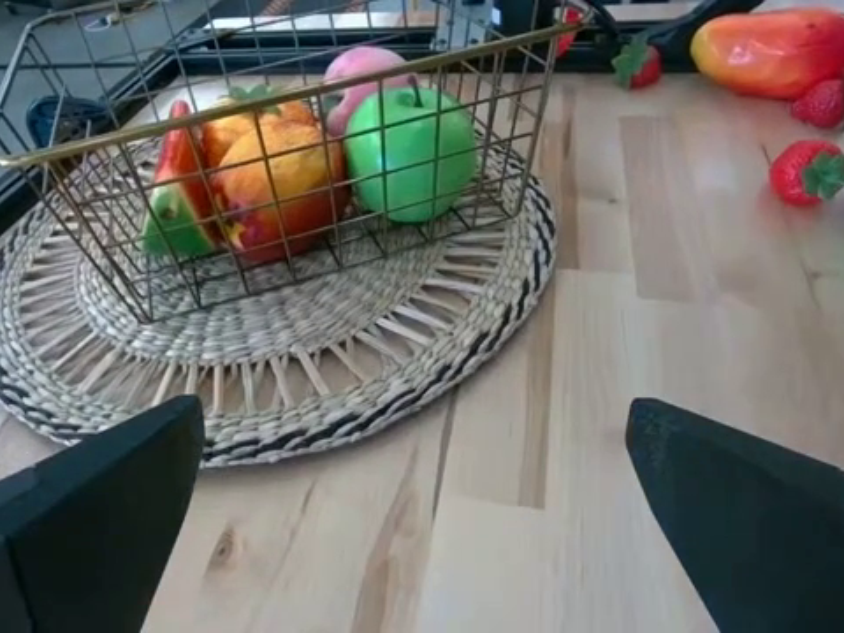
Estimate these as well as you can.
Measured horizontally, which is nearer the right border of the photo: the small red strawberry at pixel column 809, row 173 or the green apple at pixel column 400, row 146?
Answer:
The small red strawberry
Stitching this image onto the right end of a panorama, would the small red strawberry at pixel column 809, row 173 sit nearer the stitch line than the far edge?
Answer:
No
